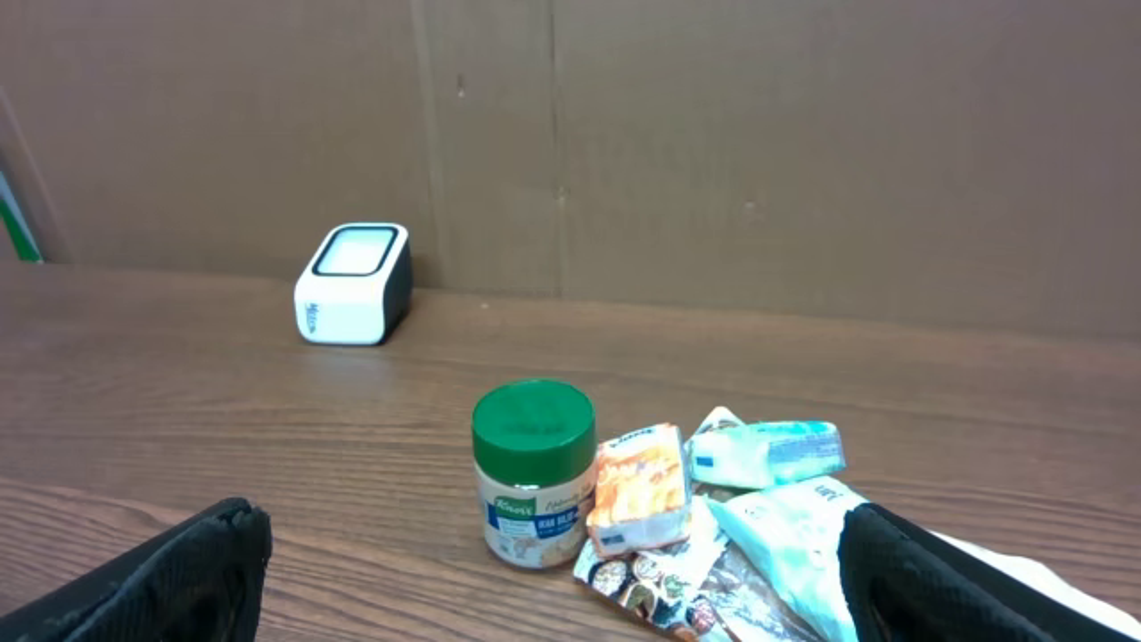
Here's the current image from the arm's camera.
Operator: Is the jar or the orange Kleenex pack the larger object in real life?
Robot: jar
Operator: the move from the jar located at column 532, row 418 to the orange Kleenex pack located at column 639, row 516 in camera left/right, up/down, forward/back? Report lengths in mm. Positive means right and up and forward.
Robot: 53, -45, -18
